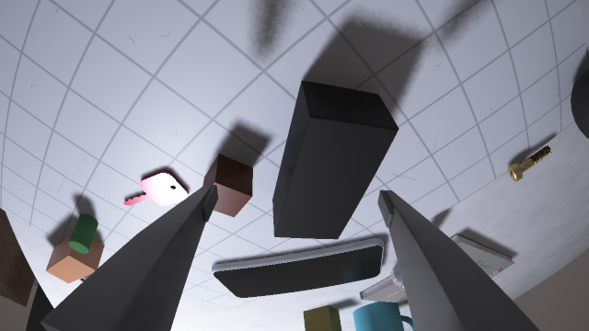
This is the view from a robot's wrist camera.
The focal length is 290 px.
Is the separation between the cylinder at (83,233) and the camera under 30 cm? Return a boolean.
true

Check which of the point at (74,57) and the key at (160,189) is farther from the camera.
the key at (160,189)

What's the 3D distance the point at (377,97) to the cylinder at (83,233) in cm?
22.6 cm

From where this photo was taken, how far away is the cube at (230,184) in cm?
15.0 cm

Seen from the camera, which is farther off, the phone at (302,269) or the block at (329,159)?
the phone

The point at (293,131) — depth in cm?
14.0 cm

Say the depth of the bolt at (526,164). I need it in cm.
17.8 cm

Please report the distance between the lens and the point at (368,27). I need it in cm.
11.6 cm

